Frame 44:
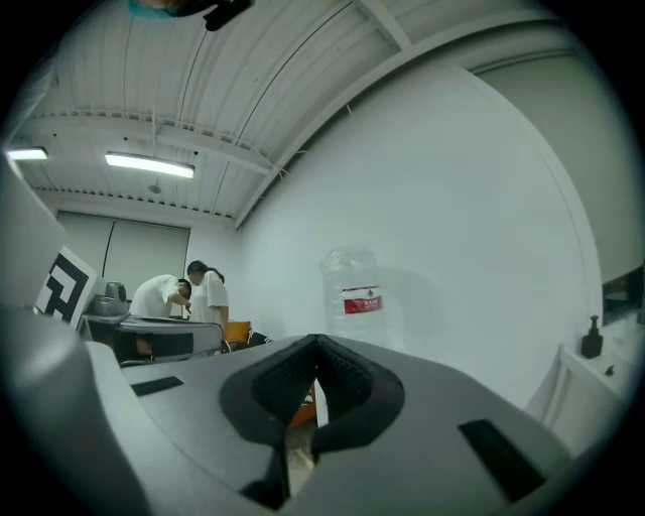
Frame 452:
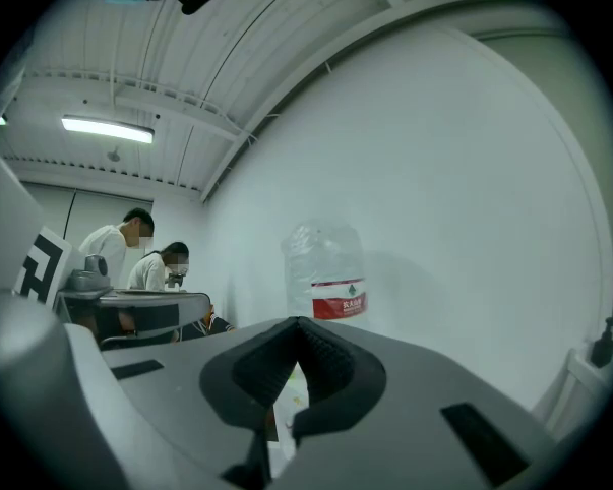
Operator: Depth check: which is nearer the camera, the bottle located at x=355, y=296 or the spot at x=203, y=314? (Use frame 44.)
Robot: The nearer one is the bottle located at x=355, y=296.
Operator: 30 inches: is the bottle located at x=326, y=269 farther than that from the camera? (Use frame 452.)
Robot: no
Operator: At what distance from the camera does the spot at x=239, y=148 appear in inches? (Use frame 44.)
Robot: The camera is 58.8 inches from the spot at x=239, y=148.
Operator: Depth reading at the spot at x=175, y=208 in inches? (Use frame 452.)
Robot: I'd say 91.7 inches.
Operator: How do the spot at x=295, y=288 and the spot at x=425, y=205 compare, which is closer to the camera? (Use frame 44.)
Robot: Looks like the spot at x=425, y=205.
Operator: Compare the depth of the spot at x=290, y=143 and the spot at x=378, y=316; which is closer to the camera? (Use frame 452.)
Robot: The spot at x=378, y=316 is nearer.
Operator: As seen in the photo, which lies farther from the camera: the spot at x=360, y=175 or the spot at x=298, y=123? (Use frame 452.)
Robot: The spot at x=298, y=123, by depth.
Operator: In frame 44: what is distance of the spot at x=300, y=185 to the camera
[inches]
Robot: That's 59.3 inches.
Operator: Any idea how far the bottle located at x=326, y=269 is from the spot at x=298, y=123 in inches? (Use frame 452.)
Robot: Straight line: 47.5 inches.
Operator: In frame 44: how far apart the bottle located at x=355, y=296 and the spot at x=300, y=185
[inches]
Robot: Best guess: 53.7 inches.
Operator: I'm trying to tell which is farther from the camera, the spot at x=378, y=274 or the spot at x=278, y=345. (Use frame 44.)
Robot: My answer is the spot at x=378, y=274.
